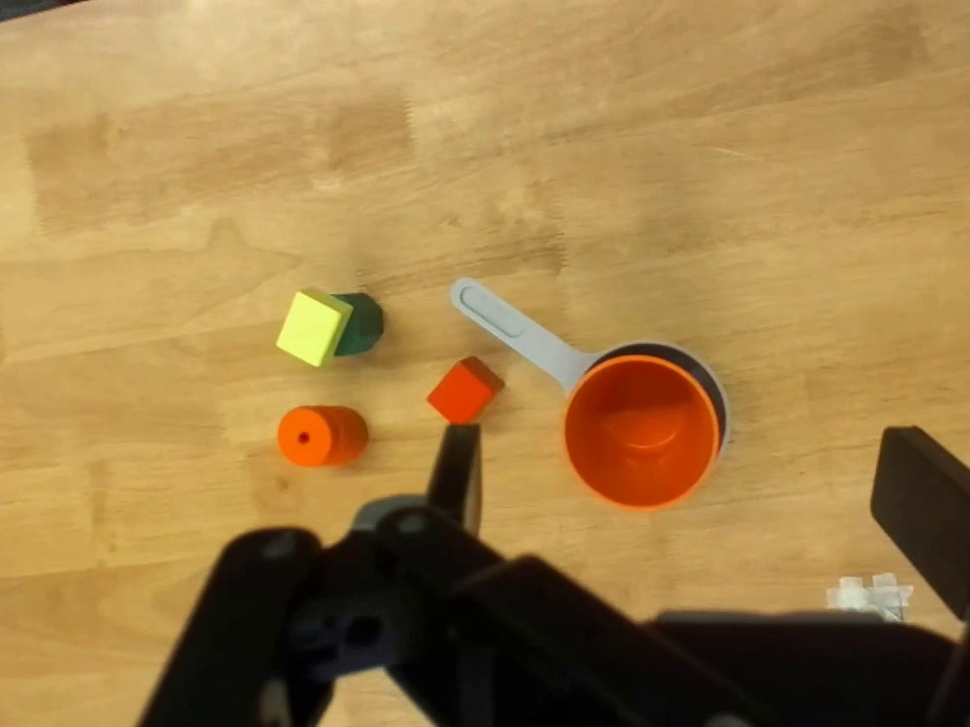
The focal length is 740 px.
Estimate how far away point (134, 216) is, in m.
0.494
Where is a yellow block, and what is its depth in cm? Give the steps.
Location: (318, 314)
Opposite edges: (299, 358), (327, 295)
Apparent size = sqrt((327 - 299)^2 + (358 - 295)^2) = 69 px
Actual size ≈ 3.9 cm
Distance from the camera = focal length * actual size / apparent size = 740 * 3.9 / 69 = 41.8 cm
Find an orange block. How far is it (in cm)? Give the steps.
Location: (467, 390)
Opposite edges: (442, 415), (486, 367)
Apparent size = sqrt((486 - 442)^2 + (415 - 367)^2) = 65 px
Actual size ≈ 3.9 cm
Distance from the camera = focal length * actual size / apparent size = 740 * 3.9 / 65 = 44.4 cm
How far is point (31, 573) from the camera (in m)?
0.537
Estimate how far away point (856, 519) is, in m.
0.438
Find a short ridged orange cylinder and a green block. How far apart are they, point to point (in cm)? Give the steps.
Short ridged orange cylinder: pixel (322, 435), depth ≈ 44.3 cm
Green block: pixel (363, 331), depth ≈ 44.4 cm
Offset across the image ≈ 6.7 cm
Depth offset = 44.4 - 44.3 = 0.1 cm
Distance = sqrt(offset across the image^2 + depth offset^2) = sqrt(6.7^2 + 0.1^2) = 6.7 cm
